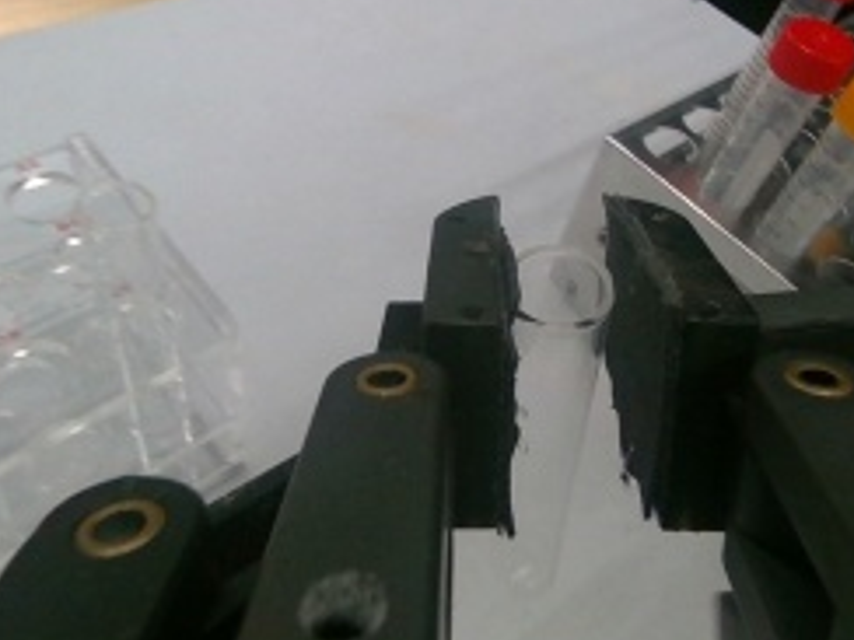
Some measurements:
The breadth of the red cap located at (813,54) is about 2 centimeters.
